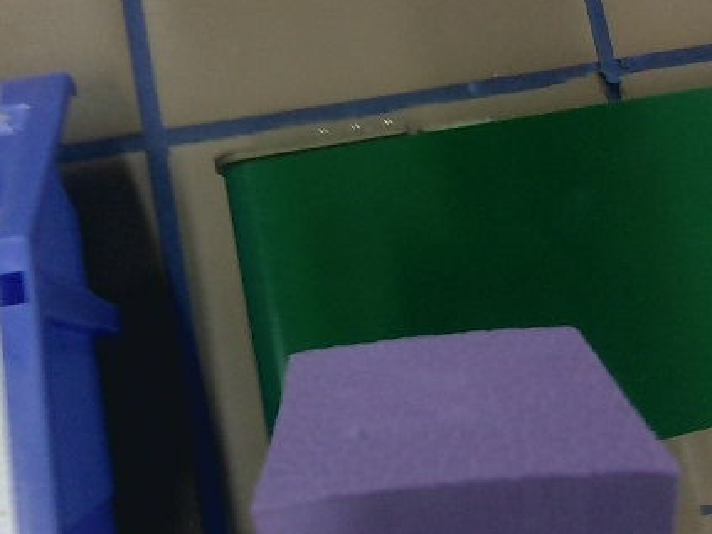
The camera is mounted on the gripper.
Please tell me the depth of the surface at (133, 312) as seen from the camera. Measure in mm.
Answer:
Maybe 379 millimetres.
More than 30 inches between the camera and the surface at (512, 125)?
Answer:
No
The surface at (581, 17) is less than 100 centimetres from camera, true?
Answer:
Yes
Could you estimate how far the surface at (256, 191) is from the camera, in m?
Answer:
Its depth is about 0.321 metres.
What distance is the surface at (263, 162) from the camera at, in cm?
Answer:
About 32.3 centimetres from the camera.
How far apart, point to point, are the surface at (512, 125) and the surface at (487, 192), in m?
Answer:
About 0.033 metres apart.
